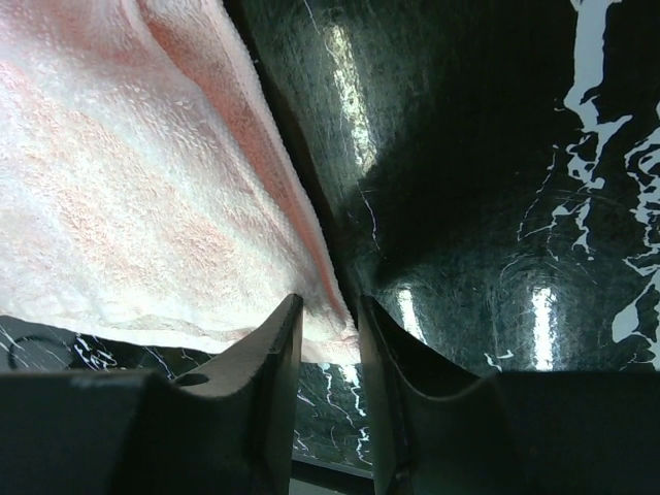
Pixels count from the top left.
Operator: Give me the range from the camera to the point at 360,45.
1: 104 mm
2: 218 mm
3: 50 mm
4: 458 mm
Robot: 1
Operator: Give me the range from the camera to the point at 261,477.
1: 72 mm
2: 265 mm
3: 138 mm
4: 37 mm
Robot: 1
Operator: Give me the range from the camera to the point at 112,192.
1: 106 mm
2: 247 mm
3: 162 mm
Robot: 3
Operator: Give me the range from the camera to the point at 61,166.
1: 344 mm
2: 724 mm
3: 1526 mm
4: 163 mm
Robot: 4
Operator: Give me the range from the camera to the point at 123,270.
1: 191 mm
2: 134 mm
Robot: 1
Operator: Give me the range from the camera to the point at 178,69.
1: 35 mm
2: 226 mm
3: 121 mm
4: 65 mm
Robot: 3
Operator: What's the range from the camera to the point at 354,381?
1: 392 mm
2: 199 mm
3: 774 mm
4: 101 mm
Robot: 2
